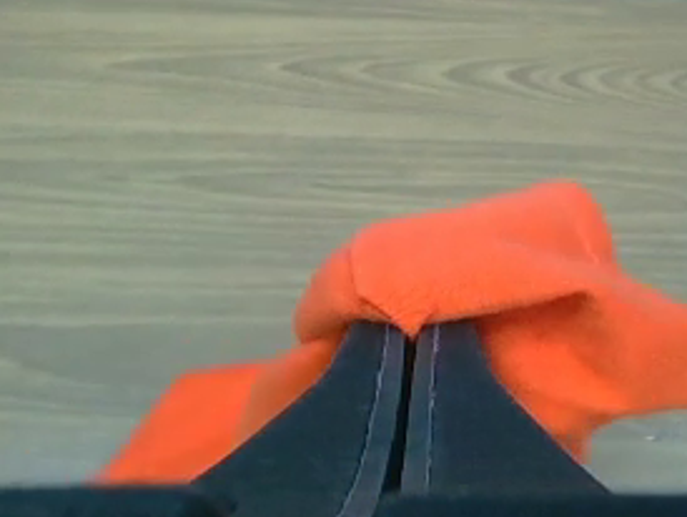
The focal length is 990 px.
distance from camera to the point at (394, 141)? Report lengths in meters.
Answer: The depth is 0.530 meters.
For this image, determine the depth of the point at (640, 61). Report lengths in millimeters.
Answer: Roughly 534 millimeters from the viewpoint.
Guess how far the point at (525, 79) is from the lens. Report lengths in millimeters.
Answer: It's 537 millimeters away.
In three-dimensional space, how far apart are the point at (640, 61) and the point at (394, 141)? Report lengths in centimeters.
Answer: About 14.7 centimeters.
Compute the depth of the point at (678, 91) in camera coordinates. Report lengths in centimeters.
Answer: 52.4 centimeters or so.
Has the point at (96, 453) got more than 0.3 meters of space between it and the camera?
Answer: Yes
